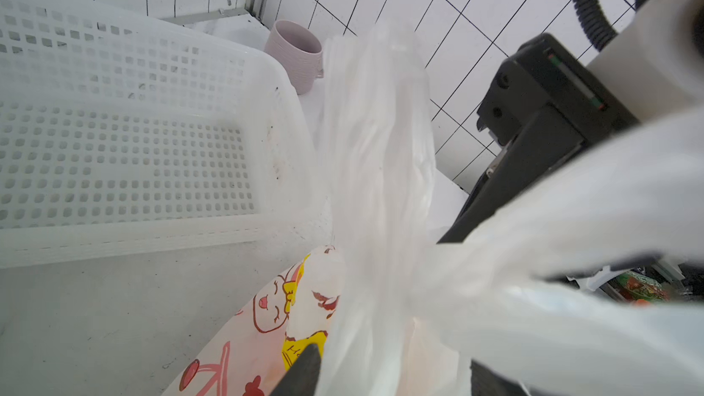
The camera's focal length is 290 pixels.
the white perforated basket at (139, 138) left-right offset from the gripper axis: left 0.30 m
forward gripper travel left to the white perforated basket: 0.28 m
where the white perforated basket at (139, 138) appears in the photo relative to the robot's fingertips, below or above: above
